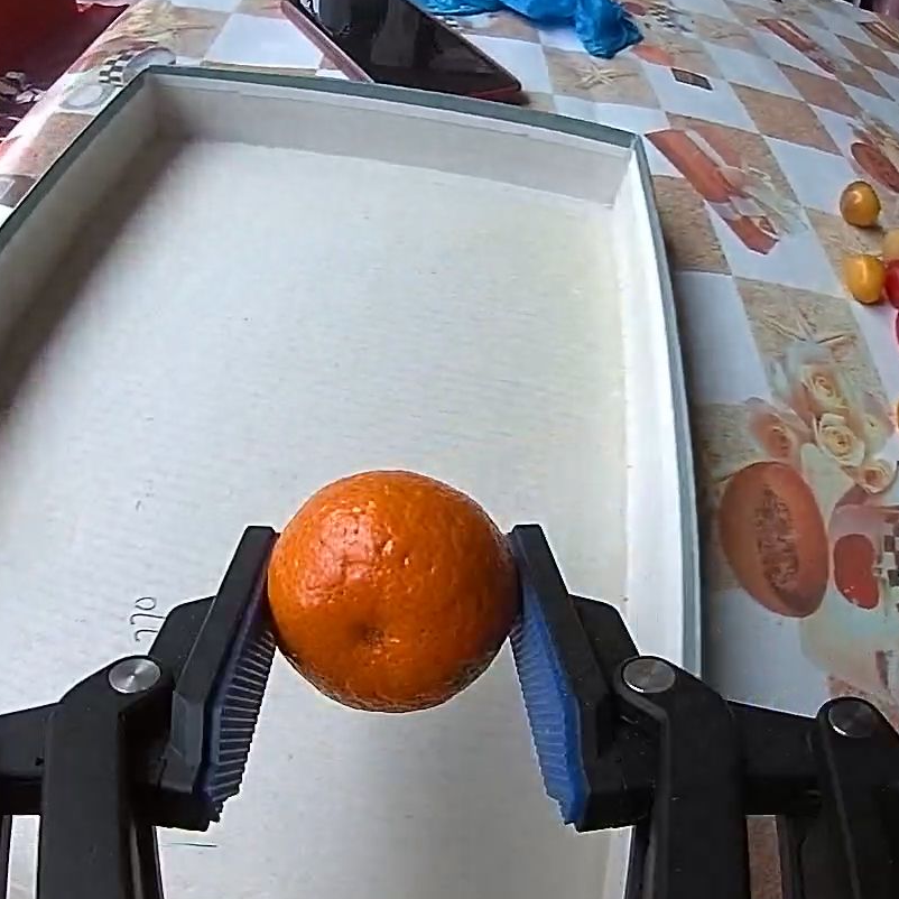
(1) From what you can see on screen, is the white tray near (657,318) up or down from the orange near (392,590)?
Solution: up
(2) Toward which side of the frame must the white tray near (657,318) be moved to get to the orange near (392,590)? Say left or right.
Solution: left
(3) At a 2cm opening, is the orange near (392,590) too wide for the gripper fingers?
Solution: yep
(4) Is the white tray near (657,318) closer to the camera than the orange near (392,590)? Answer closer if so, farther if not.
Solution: farther
